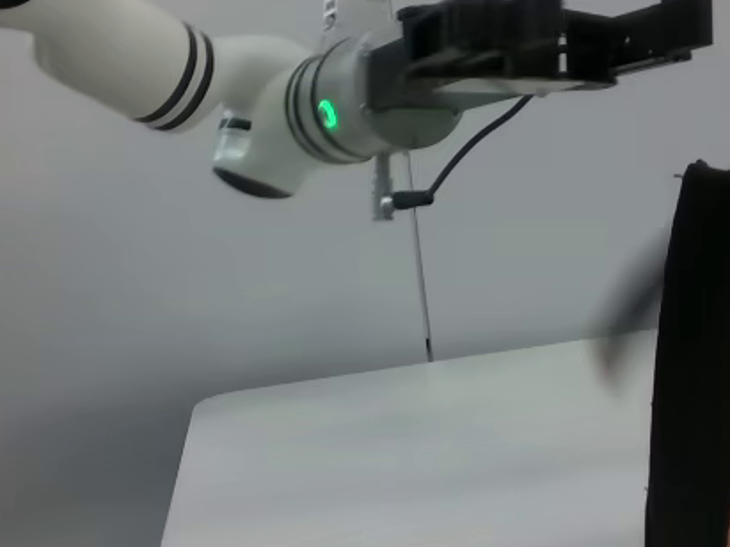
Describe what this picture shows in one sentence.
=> A white robot arm with black bands and a black gripper hangs over a bare white table in front of a plain grey wall, with a dark object along the right edge.
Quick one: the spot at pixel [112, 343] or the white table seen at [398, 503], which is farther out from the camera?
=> The spot at pixel [112, 343]
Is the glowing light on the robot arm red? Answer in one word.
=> No
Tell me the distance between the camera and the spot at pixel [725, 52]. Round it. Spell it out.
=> Eighty-six centimetres
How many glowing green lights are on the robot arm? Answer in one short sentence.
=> There is one glowing green light on the arm.
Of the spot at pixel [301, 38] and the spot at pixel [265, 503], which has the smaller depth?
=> The spot at pixel [265, 503]
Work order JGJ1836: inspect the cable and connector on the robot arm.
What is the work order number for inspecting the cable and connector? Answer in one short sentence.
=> The work order number is JGJ1836.
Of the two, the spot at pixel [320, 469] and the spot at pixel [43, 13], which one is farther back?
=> The spot at pixel [320, 469]
